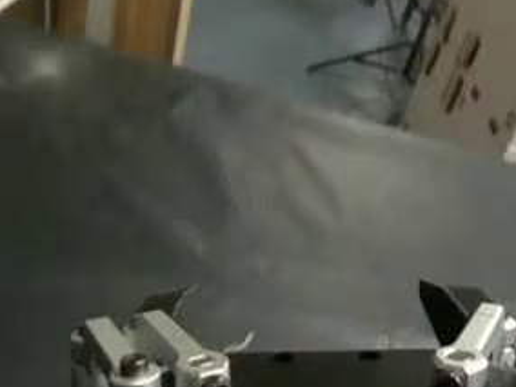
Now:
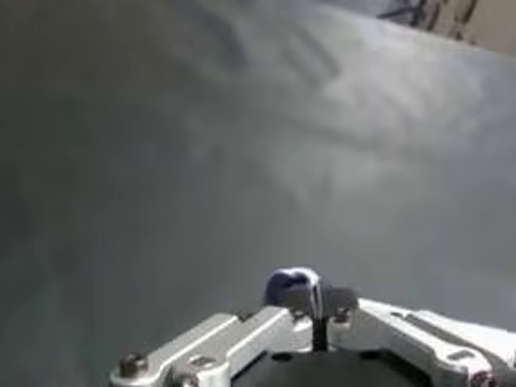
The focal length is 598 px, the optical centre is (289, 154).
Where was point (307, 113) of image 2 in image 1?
[306, 295]
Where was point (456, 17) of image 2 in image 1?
[458, 60]
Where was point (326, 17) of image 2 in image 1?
[327, 130]
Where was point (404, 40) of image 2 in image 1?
[418, 159]
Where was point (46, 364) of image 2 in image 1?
out of view
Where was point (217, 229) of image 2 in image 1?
out of view
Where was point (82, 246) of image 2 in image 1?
out of view
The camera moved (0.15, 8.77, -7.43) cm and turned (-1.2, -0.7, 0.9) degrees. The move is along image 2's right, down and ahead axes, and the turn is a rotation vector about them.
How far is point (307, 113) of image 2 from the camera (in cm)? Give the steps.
In image 1: (306, 295)
Lens distortion: small
Without the rotation = (306, 295) rotated by (1.2, 0.7, -0.9) degrees = (315, 282)
Disparity in y = 282 - 113 = 169 px
Pixels from centre = 282 - 154 = 128 px
Depth = (focal length · move down - pixels from centre · move ahead) / disparity = (598 · 8.77 - 128 · (-7.43)) / 169 = (5244.46 - (-951.04)) / 169 = 6195.5 / 169 = 36.7 cm
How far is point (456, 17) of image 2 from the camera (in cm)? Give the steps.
In image 1: (458, 60)
Lens distortion: small
Without the rotation = (458, 60) rotated by (1.2, 0.7, -0.9) degrees = (465, 44)
Disparity in y = 44 - 17 = 27 px
Pixels from centre = 44 - 154 = -110 px
Depth = (focal length · move down - pixels from centre · move ahead) / disparity = (598 · 8.77 - (-110) · (-7.43)) / 27 = (5244.46 - 817.3) / 27 = 4427.16 / 27 = 164.0 cm
